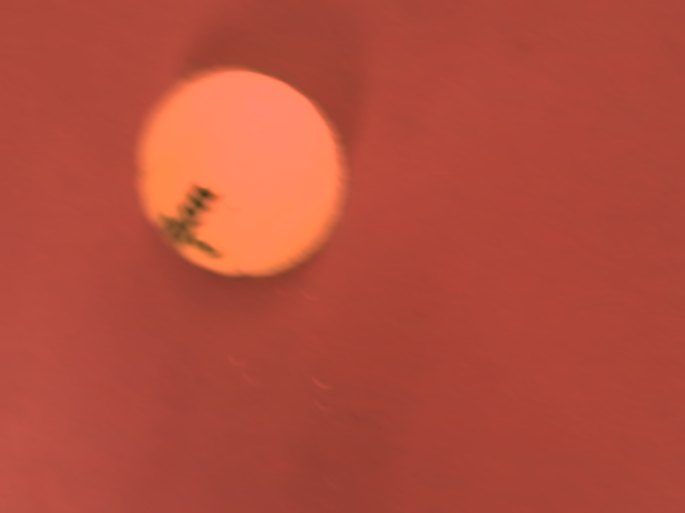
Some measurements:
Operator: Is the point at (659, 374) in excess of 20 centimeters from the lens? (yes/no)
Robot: yes
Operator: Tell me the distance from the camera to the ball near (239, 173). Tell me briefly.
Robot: The depth is 26.9 centimeters.
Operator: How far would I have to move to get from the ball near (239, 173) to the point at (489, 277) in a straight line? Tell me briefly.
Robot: Estimated: 12.7 centimeters.
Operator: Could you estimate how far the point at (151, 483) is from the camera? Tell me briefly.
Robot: Maybe 35.0 centimeters.
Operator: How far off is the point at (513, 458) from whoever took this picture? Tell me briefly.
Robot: Depth: 37.2 centimeters.
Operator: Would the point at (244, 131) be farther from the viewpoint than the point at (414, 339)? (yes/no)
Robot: no
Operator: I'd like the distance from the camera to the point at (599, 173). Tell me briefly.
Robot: Maybe 34.7 centimeters.
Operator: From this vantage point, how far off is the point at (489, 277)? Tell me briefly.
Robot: It's roughly 35.0 centimeters from the lens.
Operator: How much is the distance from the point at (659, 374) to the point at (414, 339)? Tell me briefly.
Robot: Just about 11.1 centimeters.
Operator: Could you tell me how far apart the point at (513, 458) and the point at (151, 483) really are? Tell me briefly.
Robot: approx 15.7 centimeters
